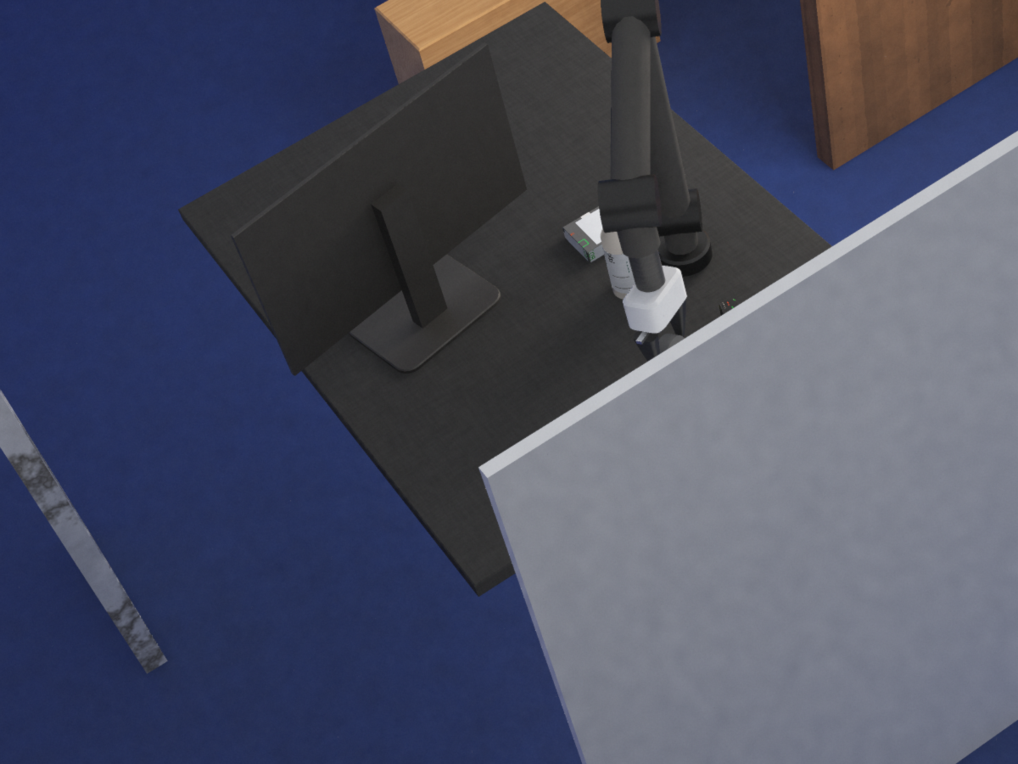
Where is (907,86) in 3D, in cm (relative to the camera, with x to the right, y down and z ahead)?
(89.1, -66.1, 430.1)

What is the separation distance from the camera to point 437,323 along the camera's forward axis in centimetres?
311.6

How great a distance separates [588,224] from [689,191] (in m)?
0.22

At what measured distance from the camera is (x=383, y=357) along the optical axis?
3091 millimetres

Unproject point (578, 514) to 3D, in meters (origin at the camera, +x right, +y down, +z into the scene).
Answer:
(0.084, 0.161, 2.325)

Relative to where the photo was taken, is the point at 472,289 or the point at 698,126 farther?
the point at 698,126

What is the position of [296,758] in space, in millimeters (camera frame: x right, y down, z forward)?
(-401, 710, 3630)

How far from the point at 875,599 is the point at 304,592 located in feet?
4.63

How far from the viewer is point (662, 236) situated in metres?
3.10

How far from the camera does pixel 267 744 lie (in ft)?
12.02

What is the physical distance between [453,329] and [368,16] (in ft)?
7.09

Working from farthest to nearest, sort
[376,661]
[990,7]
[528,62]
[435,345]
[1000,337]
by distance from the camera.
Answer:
[990,7] → [376,661] → [528,62] → [435,345] → [1000,337]

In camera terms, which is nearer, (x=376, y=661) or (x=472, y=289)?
(x=472, y=289)

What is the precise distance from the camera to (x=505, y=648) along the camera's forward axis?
3.69 m

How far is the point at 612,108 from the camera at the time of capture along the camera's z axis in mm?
2561

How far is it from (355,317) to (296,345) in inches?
4.57

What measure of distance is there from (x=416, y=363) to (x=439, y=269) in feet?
0.67

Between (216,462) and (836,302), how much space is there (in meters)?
2.10

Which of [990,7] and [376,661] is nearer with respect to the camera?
[376,661]

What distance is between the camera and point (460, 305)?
10.273 ft

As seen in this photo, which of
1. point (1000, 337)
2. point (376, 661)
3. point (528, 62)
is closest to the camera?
point (1000, 337)

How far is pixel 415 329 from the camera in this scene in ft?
10.22

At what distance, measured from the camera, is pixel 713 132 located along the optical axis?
4.50 m
